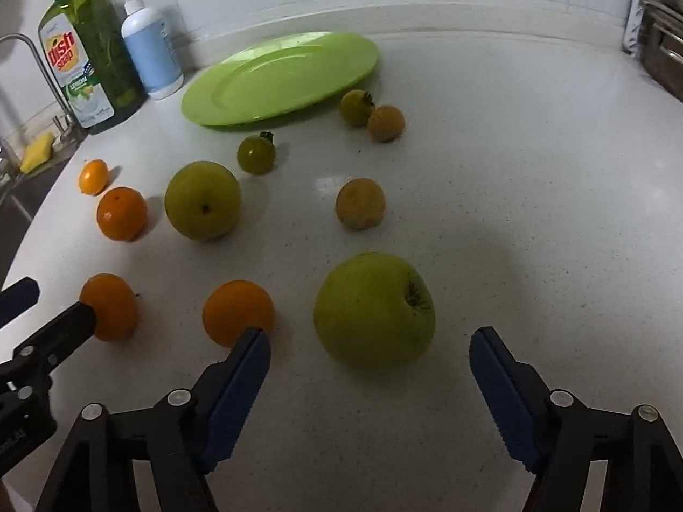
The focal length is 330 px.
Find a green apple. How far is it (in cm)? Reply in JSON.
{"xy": [372, 307], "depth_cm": 11.6}
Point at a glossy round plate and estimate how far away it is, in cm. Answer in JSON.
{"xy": [285, 74], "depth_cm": 33.3}
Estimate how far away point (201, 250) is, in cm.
19.7
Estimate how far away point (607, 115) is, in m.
0.260
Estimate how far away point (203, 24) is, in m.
0.370
